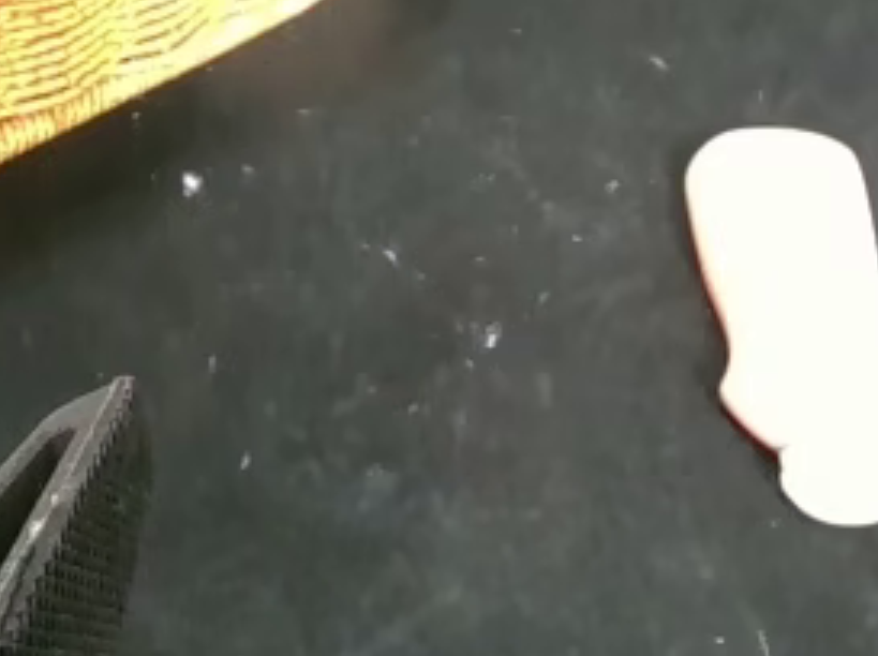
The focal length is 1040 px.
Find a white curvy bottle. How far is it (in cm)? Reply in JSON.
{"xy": [773, 181], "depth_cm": 29.9}
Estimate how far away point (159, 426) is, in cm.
25.1
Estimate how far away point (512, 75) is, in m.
0.31
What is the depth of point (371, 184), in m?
0.29
